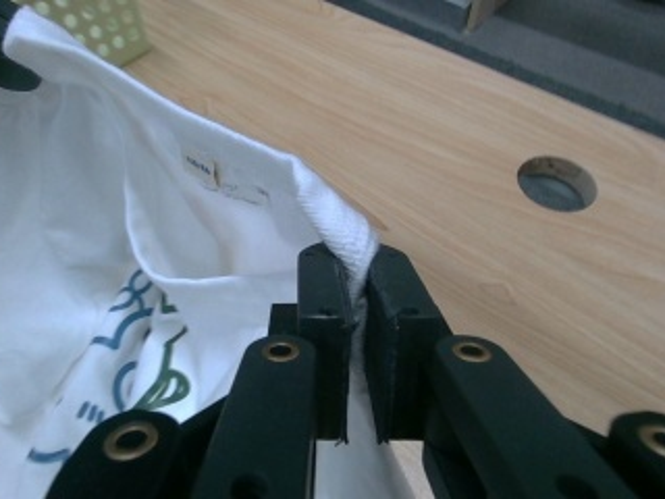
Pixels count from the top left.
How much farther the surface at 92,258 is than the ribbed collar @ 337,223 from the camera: 12.5 centimetres.
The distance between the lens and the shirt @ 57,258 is 21.8 centimetres.
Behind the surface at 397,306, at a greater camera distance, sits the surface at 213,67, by 30.1 centimetres.
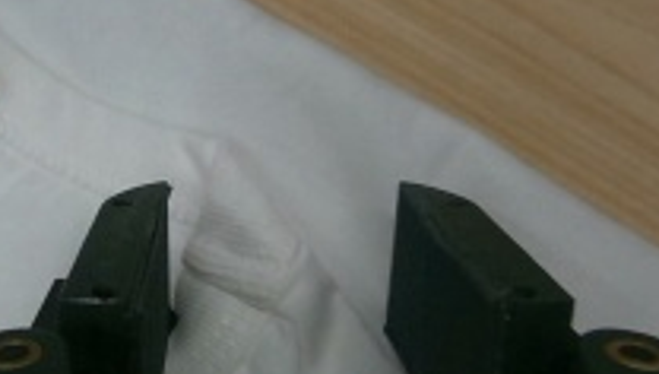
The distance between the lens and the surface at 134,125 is 10.4 centimetres.
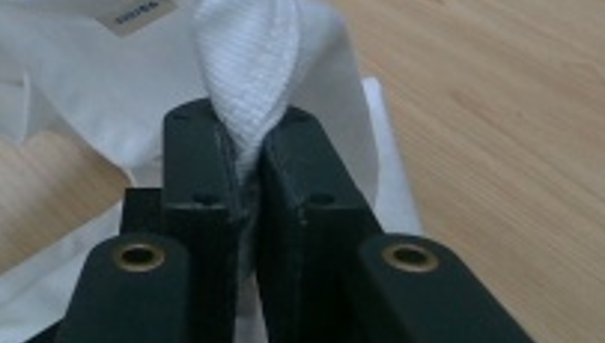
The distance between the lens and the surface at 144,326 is 5.9 centimetres.
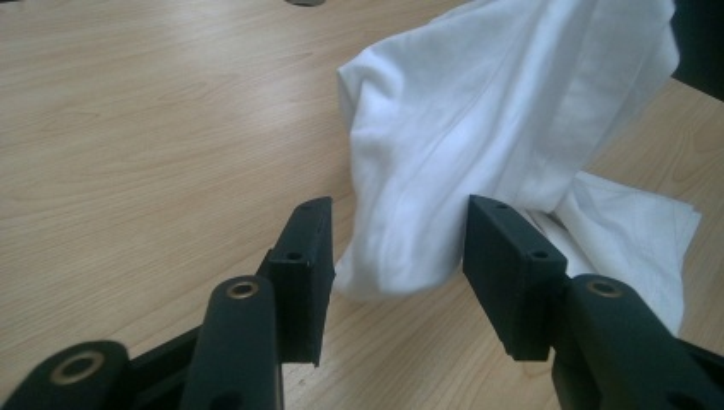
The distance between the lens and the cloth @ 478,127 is 11.7 centimetres.
